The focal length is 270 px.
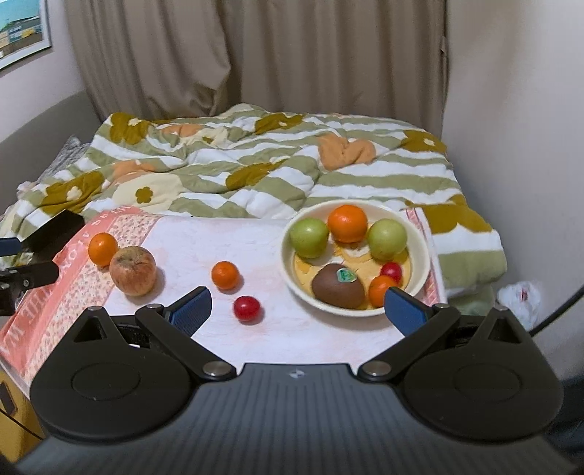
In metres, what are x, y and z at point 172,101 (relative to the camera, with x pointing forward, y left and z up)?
(1.314, 0.692, 0.695)

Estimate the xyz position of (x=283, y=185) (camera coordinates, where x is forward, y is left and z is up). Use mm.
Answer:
(770, 34, 110)

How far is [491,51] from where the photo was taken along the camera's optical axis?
2.033ft

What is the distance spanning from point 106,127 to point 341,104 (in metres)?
1.227

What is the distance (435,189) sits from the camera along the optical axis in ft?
2.506

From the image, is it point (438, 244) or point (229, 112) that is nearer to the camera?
point (438, 244)

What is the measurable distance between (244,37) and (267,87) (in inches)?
12.69

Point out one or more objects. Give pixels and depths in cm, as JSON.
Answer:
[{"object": "cream bowl", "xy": [420, 272], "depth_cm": 31.3}, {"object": "white plastic bag", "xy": [518, 296], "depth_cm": 54.0}, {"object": "red tomato", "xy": [247, 309], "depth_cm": 30.0}, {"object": "pink-white cloth", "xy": [204, 238], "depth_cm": 42.5}, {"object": "small mandarin", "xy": [225, 275], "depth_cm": 33.3}, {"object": "yellowish apple", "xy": [132, 270], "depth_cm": 30.7}]

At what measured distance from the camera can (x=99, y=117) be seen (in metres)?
1.398

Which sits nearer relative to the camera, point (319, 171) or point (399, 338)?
point (399, 338)

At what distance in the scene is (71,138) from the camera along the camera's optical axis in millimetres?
1156

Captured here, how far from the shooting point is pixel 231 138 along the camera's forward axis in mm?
1130

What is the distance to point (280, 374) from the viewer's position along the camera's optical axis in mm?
55

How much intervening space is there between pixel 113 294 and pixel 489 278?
703 mm

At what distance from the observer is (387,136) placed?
3.279 ft

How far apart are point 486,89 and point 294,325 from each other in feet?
3.345

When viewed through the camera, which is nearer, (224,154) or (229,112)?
(224,154)

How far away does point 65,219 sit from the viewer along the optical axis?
2.255 feet
